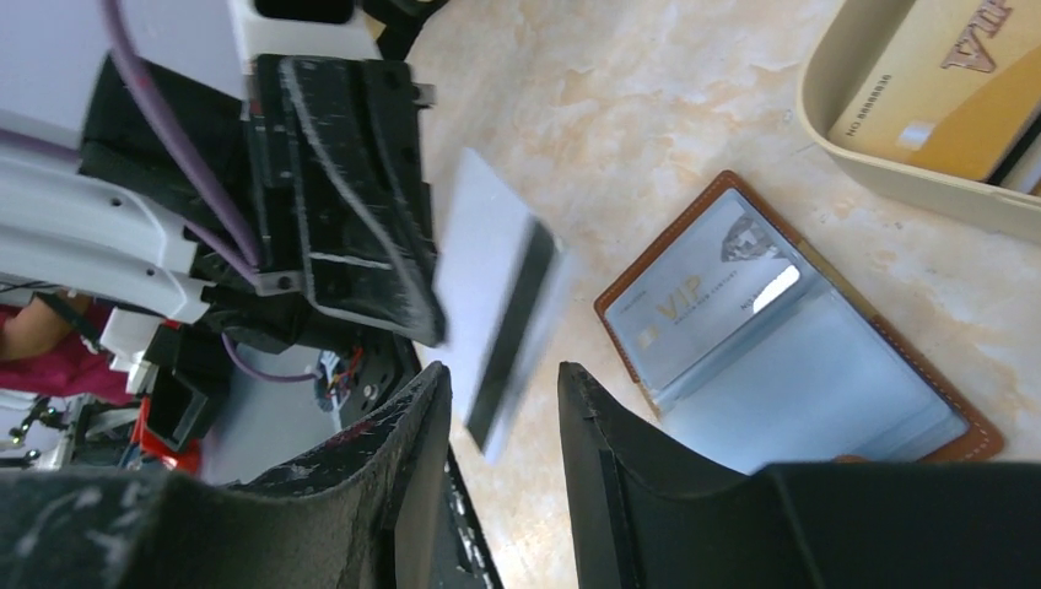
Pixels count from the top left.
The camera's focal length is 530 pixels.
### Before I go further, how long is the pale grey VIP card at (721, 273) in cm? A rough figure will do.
9

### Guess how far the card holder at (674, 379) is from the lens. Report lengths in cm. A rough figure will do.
25

